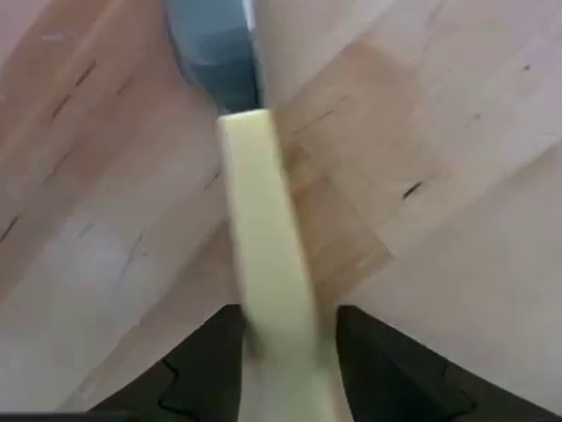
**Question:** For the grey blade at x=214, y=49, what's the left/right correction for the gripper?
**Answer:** 17 mm left

